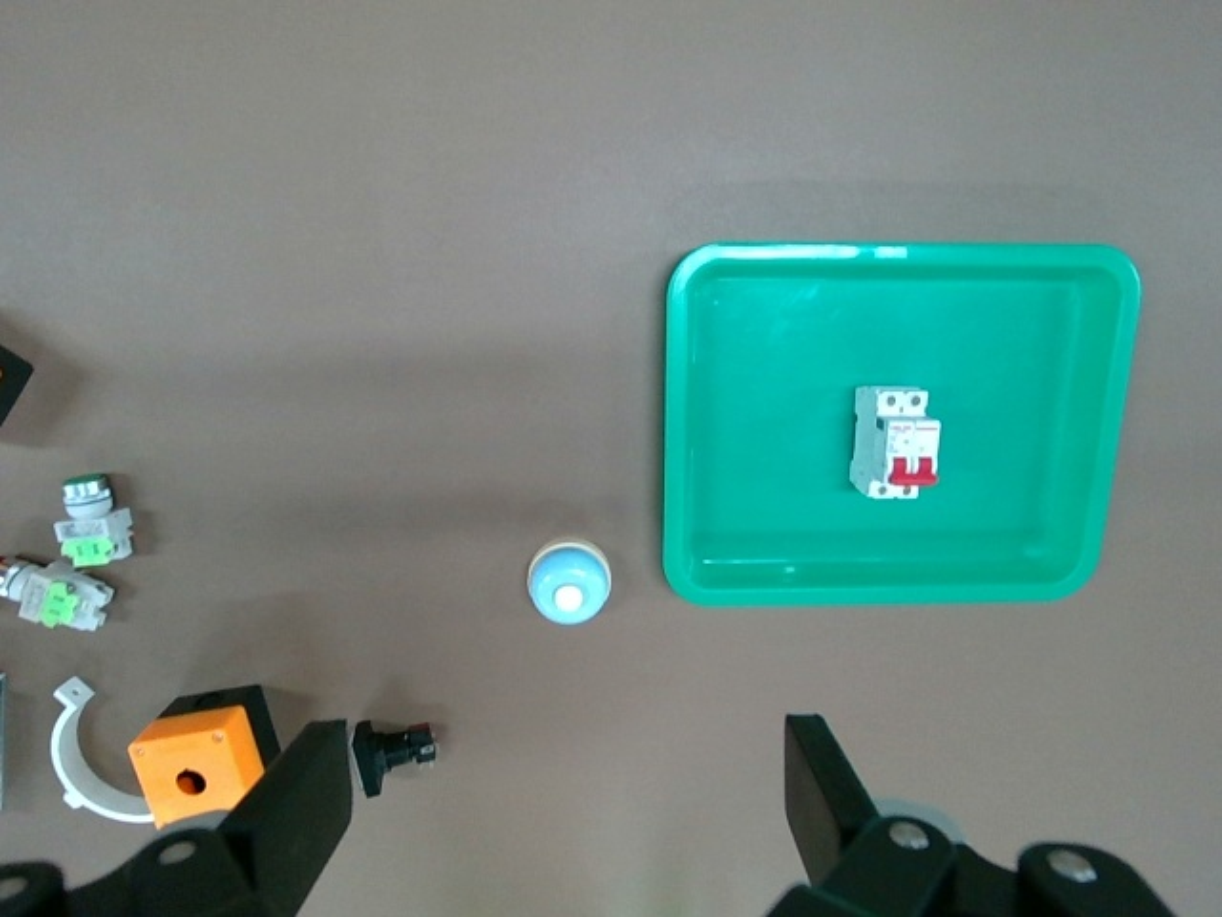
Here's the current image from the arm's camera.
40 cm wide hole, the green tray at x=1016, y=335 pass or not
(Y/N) Y
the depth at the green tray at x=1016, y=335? Looks like 54.0 cm.
